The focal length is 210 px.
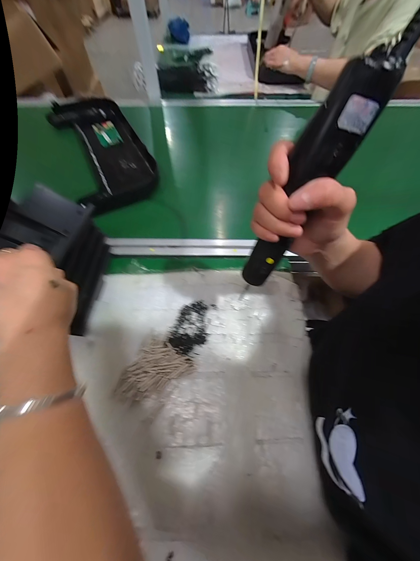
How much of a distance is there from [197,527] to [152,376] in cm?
16.3

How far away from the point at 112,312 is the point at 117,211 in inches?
9.54

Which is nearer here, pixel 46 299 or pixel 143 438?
pixel 46 299

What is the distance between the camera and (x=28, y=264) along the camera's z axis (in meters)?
0.19

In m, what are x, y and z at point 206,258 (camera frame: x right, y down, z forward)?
(-0.007, -0.044, 0.411)

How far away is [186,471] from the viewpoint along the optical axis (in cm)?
24.9

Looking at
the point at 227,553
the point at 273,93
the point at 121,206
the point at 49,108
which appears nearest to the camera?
the point at 227,553

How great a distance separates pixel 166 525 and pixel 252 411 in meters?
0.15

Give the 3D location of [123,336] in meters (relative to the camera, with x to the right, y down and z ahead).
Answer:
(-0.136, 0.089, 0.327)

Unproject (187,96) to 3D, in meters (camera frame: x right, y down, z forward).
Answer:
(-0.082, -0.675, 0.758)

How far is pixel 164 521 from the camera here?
0.23 m

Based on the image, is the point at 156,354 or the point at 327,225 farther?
the point at 156,354

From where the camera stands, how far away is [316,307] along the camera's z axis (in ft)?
3.32

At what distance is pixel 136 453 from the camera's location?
25.5 cm

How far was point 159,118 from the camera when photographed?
0.73m

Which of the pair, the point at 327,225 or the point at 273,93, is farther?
the point at 273,93

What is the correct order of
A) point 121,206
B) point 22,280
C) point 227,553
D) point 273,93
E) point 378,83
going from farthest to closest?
point 273,93, point 121,206, point 227,553, point 22,280, point 378,83

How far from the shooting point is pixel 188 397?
0.941ft

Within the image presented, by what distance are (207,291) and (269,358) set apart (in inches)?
5.69

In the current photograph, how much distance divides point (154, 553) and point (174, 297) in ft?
0.96

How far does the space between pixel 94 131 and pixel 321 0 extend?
1064 mm

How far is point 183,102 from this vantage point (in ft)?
2.40

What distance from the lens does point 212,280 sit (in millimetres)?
374
